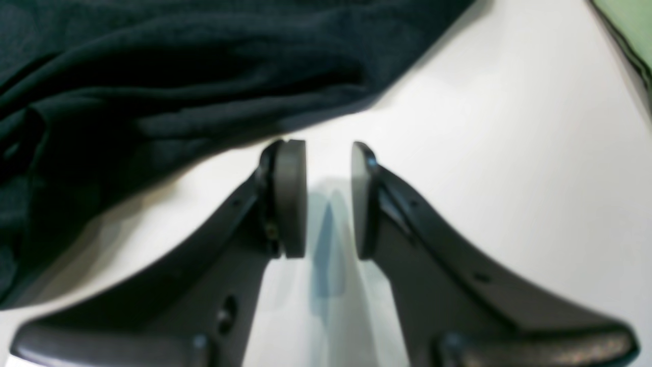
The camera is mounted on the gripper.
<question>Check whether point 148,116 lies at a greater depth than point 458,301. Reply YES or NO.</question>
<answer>YES.</answer>
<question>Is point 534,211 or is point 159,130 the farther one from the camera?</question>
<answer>point 534,211</answer>
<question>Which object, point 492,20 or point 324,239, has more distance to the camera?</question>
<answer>point 492,20</answer>
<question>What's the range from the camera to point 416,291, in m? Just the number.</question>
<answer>0.069</answer>
